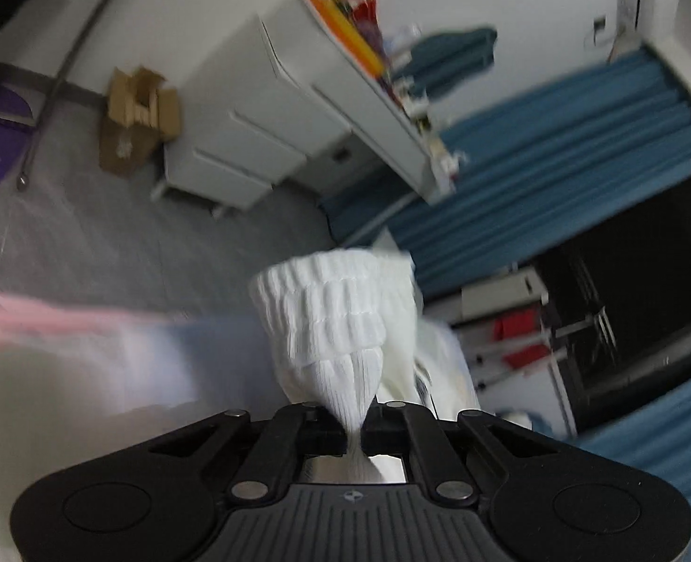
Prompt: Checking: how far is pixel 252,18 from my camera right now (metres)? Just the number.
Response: 0.97

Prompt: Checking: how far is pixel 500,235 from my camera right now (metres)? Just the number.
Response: 1.78

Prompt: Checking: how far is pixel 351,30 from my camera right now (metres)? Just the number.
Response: 0.90

